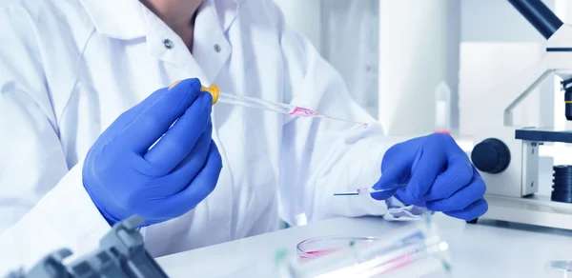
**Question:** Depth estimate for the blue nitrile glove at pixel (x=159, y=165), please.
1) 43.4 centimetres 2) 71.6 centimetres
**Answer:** 2) 71.6 centimetres

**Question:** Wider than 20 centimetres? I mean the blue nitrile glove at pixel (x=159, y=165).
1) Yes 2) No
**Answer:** 2) No

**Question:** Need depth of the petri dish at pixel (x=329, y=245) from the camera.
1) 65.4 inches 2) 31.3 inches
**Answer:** 2) 31.3 inches

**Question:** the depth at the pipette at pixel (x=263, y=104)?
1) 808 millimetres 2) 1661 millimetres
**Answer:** 1) 808 millimetres

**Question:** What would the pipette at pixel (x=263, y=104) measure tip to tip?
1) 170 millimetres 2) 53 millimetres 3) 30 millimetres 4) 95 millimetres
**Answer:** 1) 170 millimetres

